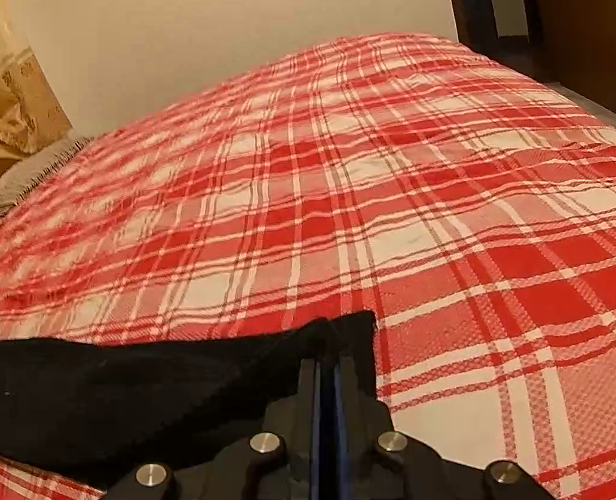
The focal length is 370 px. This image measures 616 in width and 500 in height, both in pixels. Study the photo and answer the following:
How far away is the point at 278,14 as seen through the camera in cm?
188.4

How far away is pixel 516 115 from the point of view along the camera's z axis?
1.334ft

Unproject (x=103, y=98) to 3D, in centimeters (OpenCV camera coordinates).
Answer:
(-139.7, -105.0, 207.1)

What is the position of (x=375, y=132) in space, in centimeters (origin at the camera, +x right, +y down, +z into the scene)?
(9.0, -15.9, 47.3)

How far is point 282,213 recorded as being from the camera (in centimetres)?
37.8

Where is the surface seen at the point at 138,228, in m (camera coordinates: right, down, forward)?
(-0.238, -0.033, 0.477)

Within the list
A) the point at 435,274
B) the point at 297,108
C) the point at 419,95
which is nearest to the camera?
the point at 435,274

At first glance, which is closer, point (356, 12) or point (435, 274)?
point (435, 274)

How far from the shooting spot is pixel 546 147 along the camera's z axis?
0.319 m

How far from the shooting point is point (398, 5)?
6.041 feet

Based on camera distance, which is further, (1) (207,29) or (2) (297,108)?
(1) (207,29)

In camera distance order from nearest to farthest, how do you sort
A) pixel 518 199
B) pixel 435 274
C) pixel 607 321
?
pixel 607 321 < pixel 435 274 < pixel 518 199

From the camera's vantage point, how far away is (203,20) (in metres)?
1.877

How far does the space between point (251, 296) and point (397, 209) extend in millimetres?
141

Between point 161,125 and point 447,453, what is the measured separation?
1.162m

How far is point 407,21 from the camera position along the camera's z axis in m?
1.900

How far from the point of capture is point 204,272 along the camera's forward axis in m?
0.335

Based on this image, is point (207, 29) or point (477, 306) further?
point (207, 29)

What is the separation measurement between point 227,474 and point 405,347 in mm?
125

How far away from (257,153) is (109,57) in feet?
7.181

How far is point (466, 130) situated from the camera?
401 millimetres

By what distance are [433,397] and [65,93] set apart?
8.038 feet
